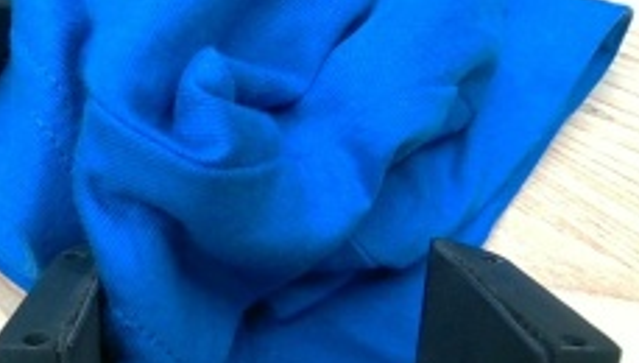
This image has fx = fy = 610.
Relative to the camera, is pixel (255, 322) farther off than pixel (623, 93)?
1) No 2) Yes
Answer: 1) No
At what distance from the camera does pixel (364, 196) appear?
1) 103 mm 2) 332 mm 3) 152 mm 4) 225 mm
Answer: 1) 103 mm
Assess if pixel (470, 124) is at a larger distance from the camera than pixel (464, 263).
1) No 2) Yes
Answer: 2) Yes
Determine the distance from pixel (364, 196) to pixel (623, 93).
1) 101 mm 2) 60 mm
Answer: 1) 101 mm
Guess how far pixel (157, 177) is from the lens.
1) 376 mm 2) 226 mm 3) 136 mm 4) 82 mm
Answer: 4) 82 mm
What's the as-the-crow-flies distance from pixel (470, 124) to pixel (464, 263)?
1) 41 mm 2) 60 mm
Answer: 2) 60 mm
